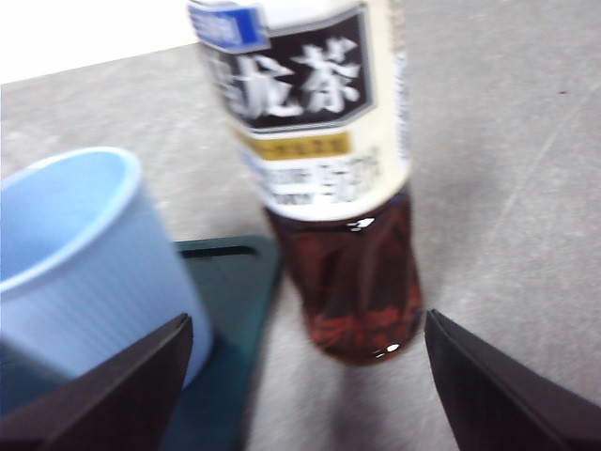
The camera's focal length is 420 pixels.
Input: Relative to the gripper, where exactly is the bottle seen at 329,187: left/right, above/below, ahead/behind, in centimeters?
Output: right 0.6, up 3.4 and forward 2.7
